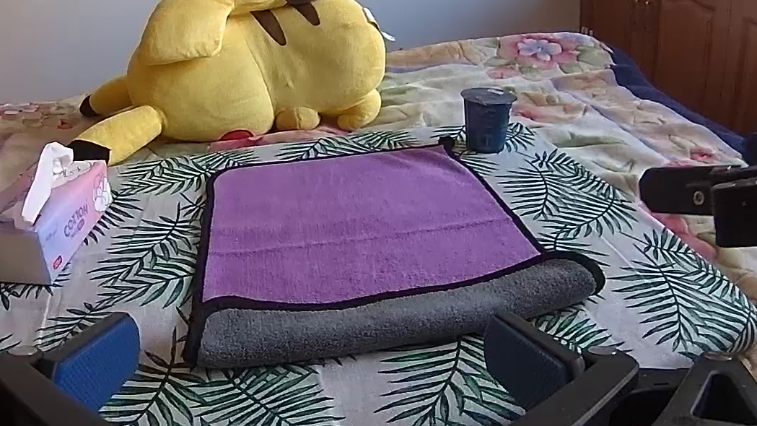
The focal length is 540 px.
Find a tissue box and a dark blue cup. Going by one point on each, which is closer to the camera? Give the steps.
Tissue box: pixel (7, 251), depth ≈ 41.2 cm
Dark blue cup: pixel (484, 105), depth ≈ 60.2 cm
Comparison: 41.2 < 60.2
Answer: tissue box
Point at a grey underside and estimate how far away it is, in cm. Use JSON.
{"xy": [236, 336], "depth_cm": 33.9}
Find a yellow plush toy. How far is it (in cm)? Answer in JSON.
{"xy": [224, 58], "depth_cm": 72.5}
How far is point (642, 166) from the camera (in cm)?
62.4
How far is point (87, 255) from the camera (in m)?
0.467
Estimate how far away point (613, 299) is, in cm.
36.7
